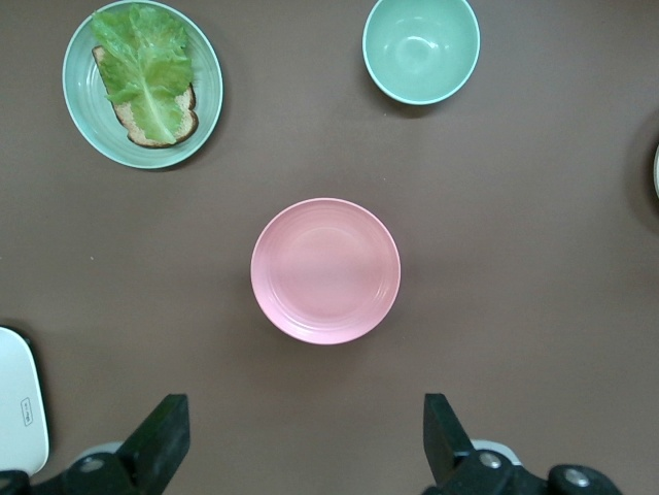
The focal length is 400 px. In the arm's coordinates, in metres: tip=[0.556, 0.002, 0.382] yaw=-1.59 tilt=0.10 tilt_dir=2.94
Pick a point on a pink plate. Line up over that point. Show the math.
Pink plate: at (325, 263)
Where the gripper would land: (330, 244)
Error right in the picture: about -0.007 m
Error up in the picture: about -0.026 m
Picture right, in the arm's axes = (cos(yaw), sin(yaw)) = (cos(-1.59), sin(-1.59)) = (-0.019, -1.000)
Picture up, in the arm's axes = (-sin(yaw), cos(yaw)) = (1.000, -0.019)
Move = error right * picture right + error up * picture up = -0.007 * (-0.019, -1.000) + (-0.026) * (1.000, -0.019) = (-0.026, 0.007) m
Goal = tip + move = (0.556, 0.002) + (-0.026, 0.007) = (0.530, 0.009) m
Distance to move = sqrt((-0.026)^2 + 0.007^2) = 0.027 m
Lined up to begin with (within 0.02 m)? 0.027 >= 0.02, so no
